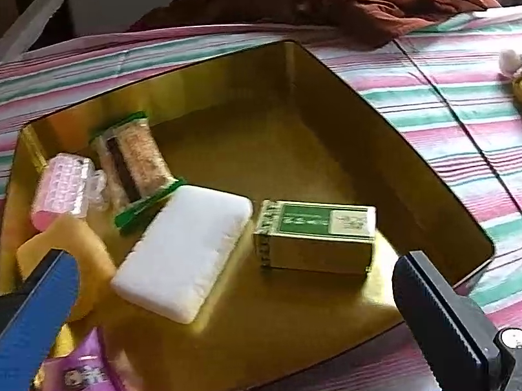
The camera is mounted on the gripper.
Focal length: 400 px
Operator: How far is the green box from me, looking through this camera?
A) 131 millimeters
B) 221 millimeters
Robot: B) 221 millimeters
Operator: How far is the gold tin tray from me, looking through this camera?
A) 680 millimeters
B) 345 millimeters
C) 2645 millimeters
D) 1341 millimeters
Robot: B) 345 millimeters
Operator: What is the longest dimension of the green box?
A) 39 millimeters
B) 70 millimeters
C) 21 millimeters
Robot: B) 70 millimeters
